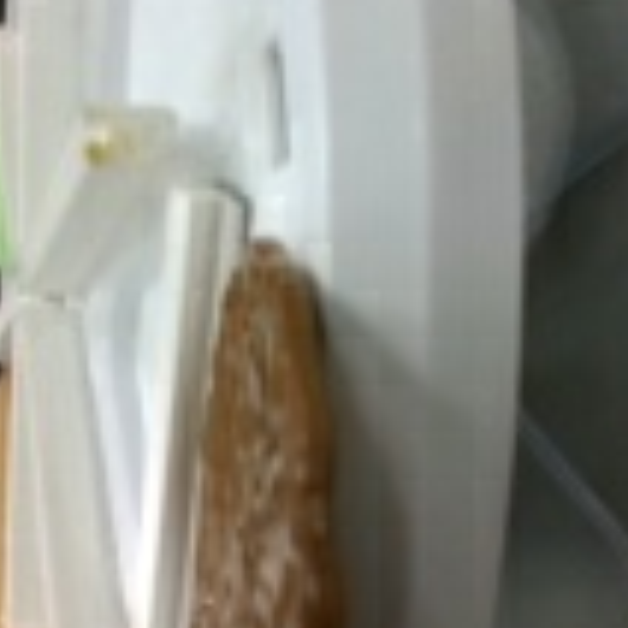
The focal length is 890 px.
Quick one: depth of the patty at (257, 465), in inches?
3.5
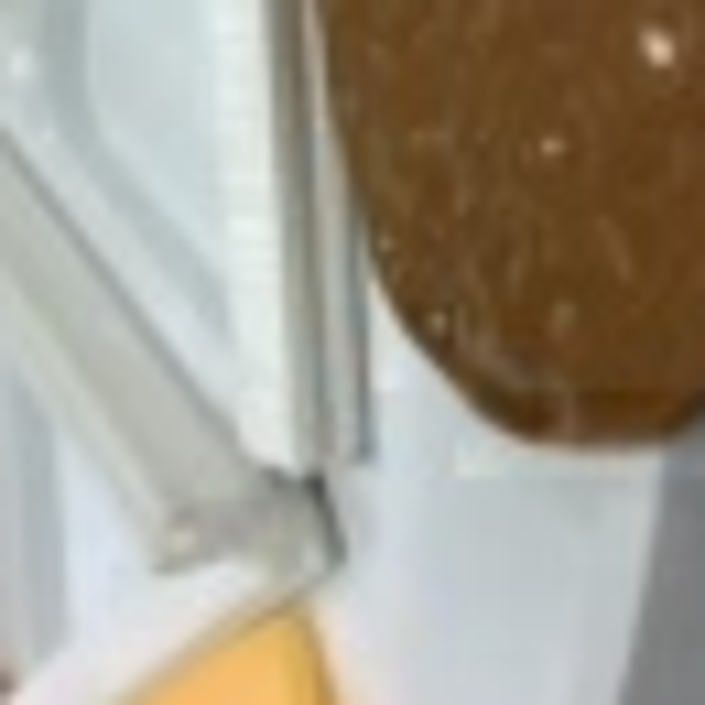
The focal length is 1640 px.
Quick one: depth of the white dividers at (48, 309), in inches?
6.6
